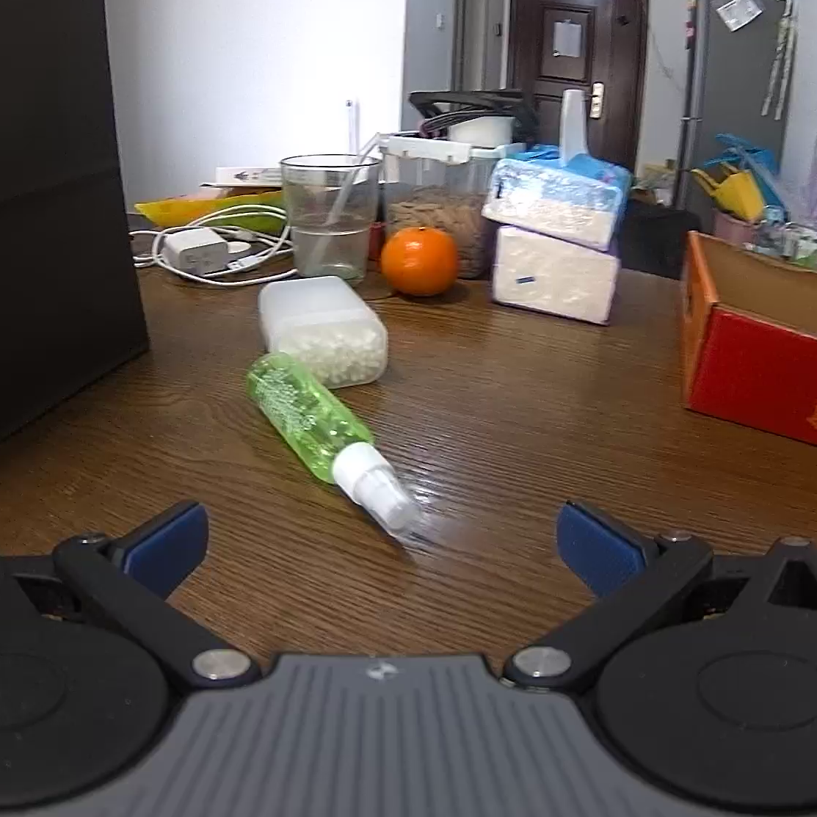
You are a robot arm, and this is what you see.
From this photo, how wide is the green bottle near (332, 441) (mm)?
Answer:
31 mm wide.
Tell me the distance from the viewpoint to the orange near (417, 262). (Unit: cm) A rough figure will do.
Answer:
Roughly 43 cm from the viewpoint.
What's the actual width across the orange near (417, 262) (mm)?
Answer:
Roughly 63 mm.
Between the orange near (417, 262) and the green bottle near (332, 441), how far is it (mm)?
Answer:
roughly 230 mm
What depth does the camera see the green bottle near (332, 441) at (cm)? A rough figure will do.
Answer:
I'd say 23 cm.
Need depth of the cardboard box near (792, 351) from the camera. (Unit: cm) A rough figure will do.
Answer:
I'd say 26 cm.
